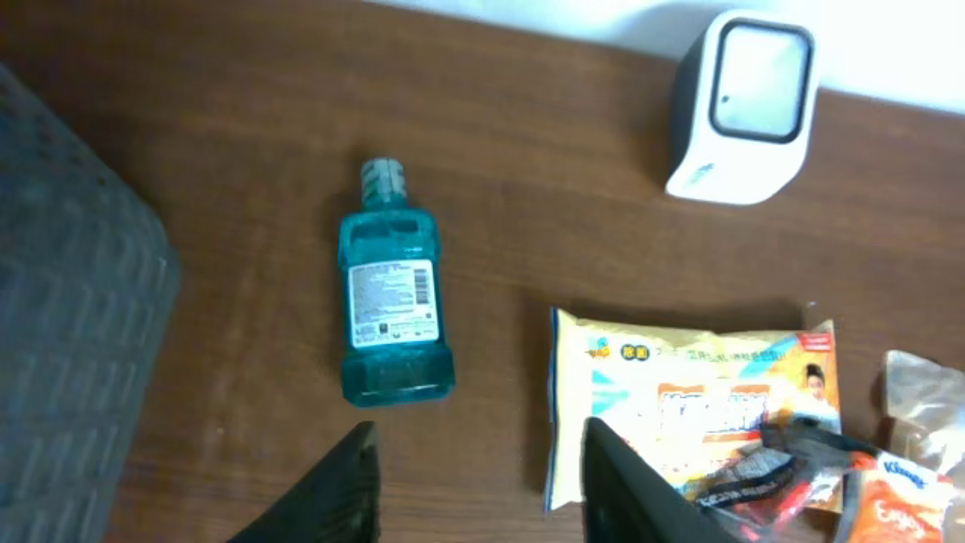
How long is the small blue Listerine bottle (centimeters)? No need to be exact. Answer in a sentence.
My estimate is 17cm.
Can I get the width of the small blue Listerine bottle (centimeters)? No need to be exact. Tell me briefly.
6cm, roughly.
which one closer to camera, the grey basket or the small blue Listerine bottle? Tell me briefly.
The grey basket, it seems.
